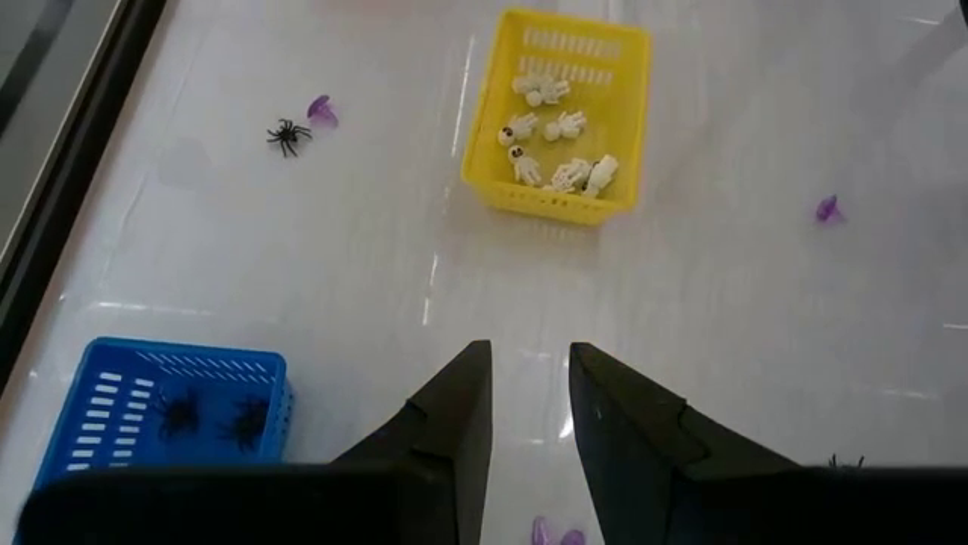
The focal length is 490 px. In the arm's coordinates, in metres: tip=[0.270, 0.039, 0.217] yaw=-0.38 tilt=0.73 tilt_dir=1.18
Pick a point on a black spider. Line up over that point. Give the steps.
Black spider: pixel (247, 426)
Spot straight below the gripper: (501, 434)
Gap right in the image ≈ -0.161 m
Gap up in the image ≈ 0.004 m
Image right, in the arm's axes = (cos(yaw), sin(yaw)) = (cos(-0.38), sin(-0.38)) = (0.929, -0.371)
Image up, in the arm's axes = (-sin(yaw), cos(yaw)) = (0.371, 0.929)
Move = gap right × image right + gap up × image up = -0.161 × (0.929, -0.371) + 0.004 × (0.371, 0.929) = (-0.148, 0.063) m
Goal = tip + move = (0.270, 0.039) + (-0.148, 0.063) = (0.122, 0.102) m
Distance to move = √((-0.148)² + 0.063²) = 0.161 m
Lined up before the move (within 0.02 m)? 0.161 ≥ 0.02, so no
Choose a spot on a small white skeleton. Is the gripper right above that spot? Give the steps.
Small white skeleton: pixel (519, 129)
Spot straight below the gripper: (501, 434)
Gap right in the image ≈ 0.014 m
Gap up in the image ≈ 0.220 m
Image right, in the arm's axes = (cos(yaw), sin(yaw)) = (cos(-0.38), sin(-0.38)) = (0.929, -0.371)
Image up, in the arm's axes = (-sin(yaw), cos(yaw)) = (0.371, 0.929)
Move = gap right × image right + gap up × image up = 0.014 × (0.929, -0.371) + 0.220 × (0.371, 0.929) = (0.095, 0.199) m
Goal = tip + move = (0.270, 0.039) + (0.095, 0.199) = (0.365, 0.238) m
Distance to move = √(0.095² + 0.199²) = 0.221 m
Lined up (within 0.02 m)? 0.221 ≥ 0.02, so no
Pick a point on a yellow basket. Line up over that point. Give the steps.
Yellow basket: pixel (593, 53)
Spot straight below the gripper: (501, 434)
Gap right in the image ≈ 0.071 m
Gap up in the image ≈ 0.274 m
Image right, in the arm's axes = (cos(yaw), sin(yaw)) = (cos(-0.38), sin(-0.38)) = (0.929, -0.371)
Image up, in the arm's axes = (-sin(yaw), cos(yaw)) = (0.371, 0.929)
Move = gap right × image right + gap up × image up = 0.071 × (0.929, -0.371) + 0.274 × (0.371, 0.929) = (0.168, 0.228) m
Goal = tip + move = (0.270, 0.039) + (0.168, 0.228) = (0.438, 0.267) m
Distance to move = √(0.168² + 0.228²) = 0.283 m
Lined up before the move (within 0.02 m)? 0.283 ≥ 0.02, so no
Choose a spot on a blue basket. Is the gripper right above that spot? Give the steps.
Blue basket: pixel (136, 373)
Spot straight below the gripper: (501, 434)
Gap right in the image ≈ -0.223 m
Gap up in the image ≈ 0.033 m
Image right, in the arm's axes = (cos(yaw), sin(yaw)) = (cos(-0.38), sin(-0.38)) = (0.929, -0.371)
Image up, in the arm's axes = (-sin(yaw), cos(yaw)) = (0.371, 0.929)
Move = gap right × image right + gap up × image up = -0.223 × (0.929, -0.371) + 0.033 × (0.371, 0.929) = (-0.195, 0.113) m
Goal = tip + move = (0.270, 0.039) + (-0.195, 0.113) = (0.075, 0.152) m
Distance to move = √((-0.195)² + 0.113²) = 0.225 m
Lined up (within 0.02 m)? 0.225 ≥ 0.02, so no
